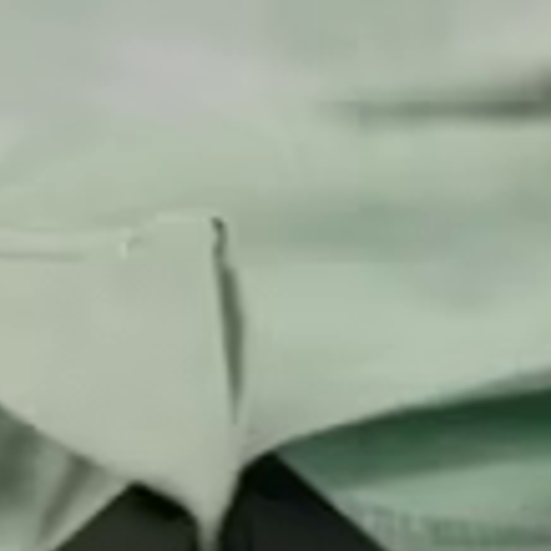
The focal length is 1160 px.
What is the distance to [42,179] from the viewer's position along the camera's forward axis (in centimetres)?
30.1

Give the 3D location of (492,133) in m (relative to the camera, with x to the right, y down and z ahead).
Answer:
(0.049, -0.032, 0.267)

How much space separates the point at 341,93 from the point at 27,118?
0.278ft

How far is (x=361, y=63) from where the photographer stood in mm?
265

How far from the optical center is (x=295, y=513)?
16.1cm

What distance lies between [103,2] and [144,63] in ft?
0.06

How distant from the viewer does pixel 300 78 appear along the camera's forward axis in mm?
272

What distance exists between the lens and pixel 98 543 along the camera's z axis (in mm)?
147

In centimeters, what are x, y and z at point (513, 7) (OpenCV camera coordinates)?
(5.0, -5.7, 24.9)

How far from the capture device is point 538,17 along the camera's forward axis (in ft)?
0.81

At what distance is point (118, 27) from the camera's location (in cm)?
28.1

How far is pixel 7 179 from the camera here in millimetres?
304

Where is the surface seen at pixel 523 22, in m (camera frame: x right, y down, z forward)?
(0.053, -0.054, 0.250)

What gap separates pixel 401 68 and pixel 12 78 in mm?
103

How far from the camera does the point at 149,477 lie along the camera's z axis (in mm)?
173

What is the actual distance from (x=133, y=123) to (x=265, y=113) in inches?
1.38

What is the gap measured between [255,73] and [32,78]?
0.06 metres
